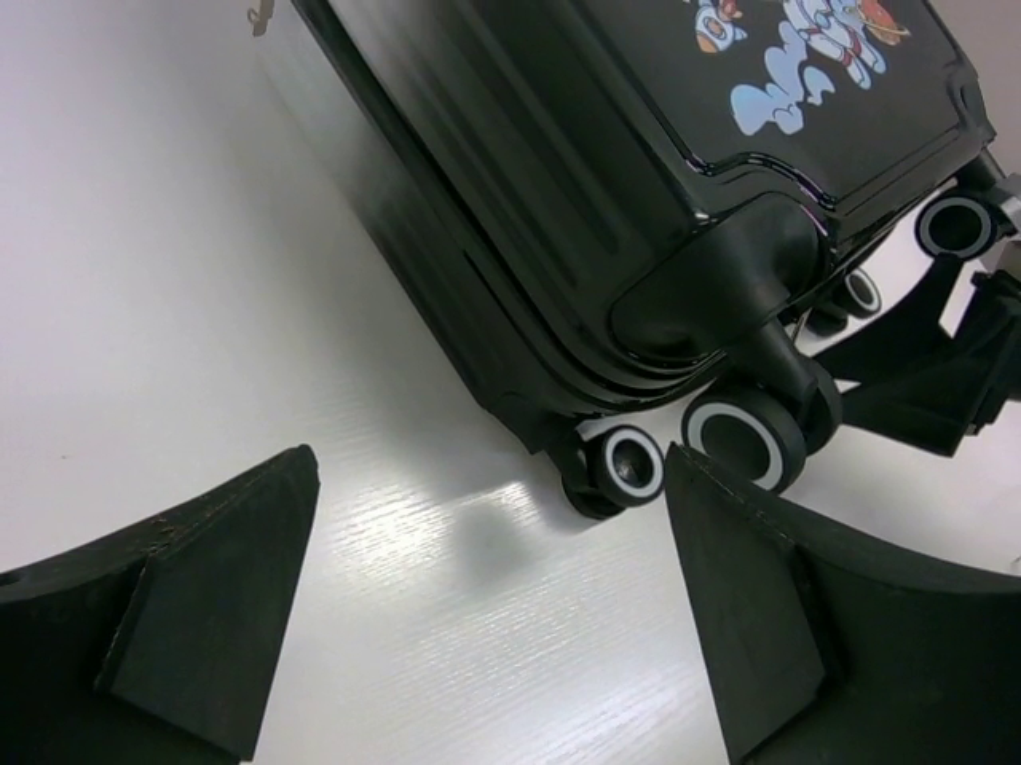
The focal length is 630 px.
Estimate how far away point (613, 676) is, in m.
0.398
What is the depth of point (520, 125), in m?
0.267
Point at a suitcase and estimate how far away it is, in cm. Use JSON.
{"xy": [611, 192], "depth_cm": 25.3}
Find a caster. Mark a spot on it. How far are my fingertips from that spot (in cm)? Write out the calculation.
Where the fingertips would meet: at (488, 461), depth ≈ 14.9 cm
Caster: at (736, 423), depth ≈ 26.4 cm
Ahead = object depth - fingertip depth = 26.4 - 14.9 = 11.5 cm
Right of the fingertips ≈ 10.0 cm
Down from the fingertips ≈ -0.2 cm
Total distance = sqrt(ahead^2 + right^2 + down^2) = sqrt(11.5^2 + 10.0^2 + (-0.2)^2) = 15.2 cm
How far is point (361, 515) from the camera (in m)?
0.370
